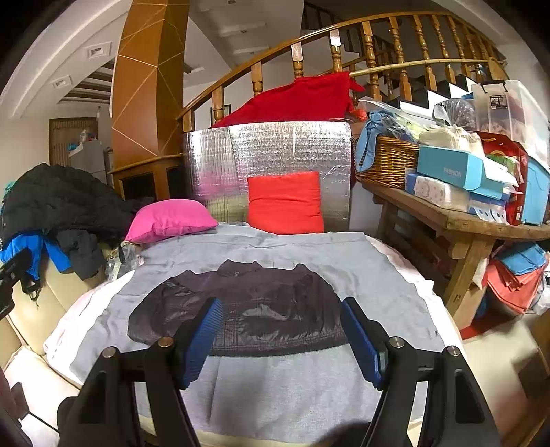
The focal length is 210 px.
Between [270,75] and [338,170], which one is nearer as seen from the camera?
[338,170]

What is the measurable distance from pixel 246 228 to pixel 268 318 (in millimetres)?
556

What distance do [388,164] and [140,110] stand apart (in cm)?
128.2

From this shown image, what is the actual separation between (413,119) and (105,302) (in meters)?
1.383

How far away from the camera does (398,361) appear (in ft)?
0.207

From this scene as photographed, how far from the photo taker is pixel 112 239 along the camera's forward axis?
0.707 metres

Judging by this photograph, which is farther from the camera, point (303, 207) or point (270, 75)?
point (270, 75)

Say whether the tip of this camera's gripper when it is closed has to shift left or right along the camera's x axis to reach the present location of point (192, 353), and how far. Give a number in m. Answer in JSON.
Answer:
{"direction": "left", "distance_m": 0.038}

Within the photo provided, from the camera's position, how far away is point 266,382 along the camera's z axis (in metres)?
0.342

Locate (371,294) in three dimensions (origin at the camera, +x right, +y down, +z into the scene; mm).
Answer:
(262, 149, 547)

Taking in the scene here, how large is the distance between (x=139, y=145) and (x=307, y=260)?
1.076 m

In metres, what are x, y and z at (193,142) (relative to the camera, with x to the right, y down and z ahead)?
(-0.503, -0.592, 1.078)

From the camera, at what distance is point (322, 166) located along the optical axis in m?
1.114

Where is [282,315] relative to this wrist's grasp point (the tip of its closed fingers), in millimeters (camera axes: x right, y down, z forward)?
(5, 114, 289)

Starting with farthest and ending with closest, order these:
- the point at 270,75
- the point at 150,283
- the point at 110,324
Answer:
the point at 270,75
the point at 150,283
the point at 110,324

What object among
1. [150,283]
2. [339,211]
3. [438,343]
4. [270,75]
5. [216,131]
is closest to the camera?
[438,343]

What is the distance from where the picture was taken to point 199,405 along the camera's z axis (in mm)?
283

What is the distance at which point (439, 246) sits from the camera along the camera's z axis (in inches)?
28.67

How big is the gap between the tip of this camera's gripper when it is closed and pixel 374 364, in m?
0.072

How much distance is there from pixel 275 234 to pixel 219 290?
459 millimetres

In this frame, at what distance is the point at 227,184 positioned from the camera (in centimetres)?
119.9

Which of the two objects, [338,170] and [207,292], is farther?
[338,170]

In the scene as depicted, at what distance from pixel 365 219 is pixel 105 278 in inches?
55.99

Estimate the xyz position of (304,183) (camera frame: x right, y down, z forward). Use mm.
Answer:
(139, -319, 1106)

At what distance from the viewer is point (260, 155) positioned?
1118 mm

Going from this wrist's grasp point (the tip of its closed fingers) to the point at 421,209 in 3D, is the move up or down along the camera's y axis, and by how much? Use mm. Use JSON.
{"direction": "up", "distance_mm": 140}

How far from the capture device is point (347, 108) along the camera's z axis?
95.3cm
